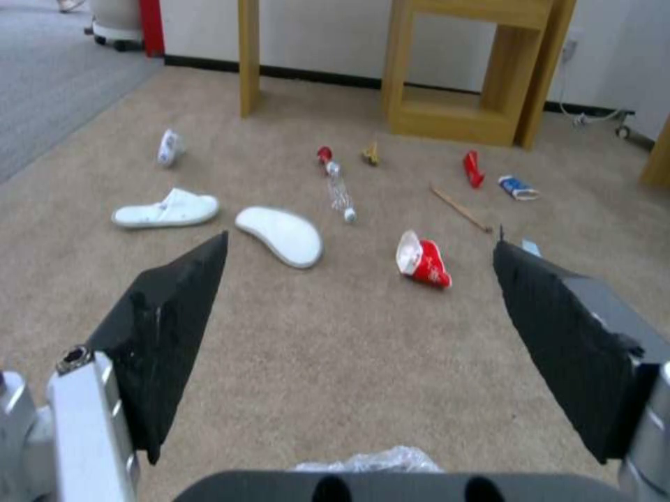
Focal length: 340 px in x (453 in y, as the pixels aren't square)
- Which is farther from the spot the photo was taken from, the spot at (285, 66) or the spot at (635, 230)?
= spot at (285, 66)
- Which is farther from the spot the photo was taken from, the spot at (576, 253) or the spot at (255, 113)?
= spot at (255, 113)
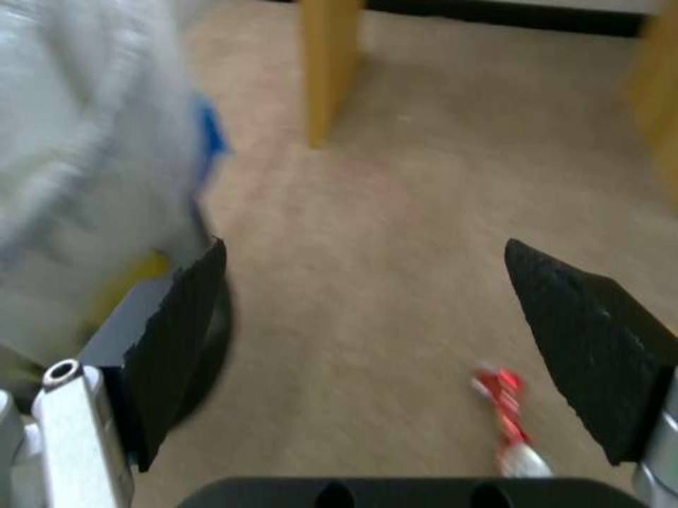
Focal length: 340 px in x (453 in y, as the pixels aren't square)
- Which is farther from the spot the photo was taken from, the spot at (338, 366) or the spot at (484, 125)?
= spot at (484, 125)
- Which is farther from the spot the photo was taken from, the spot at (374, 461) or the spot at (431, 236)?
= spot at (431, 236)
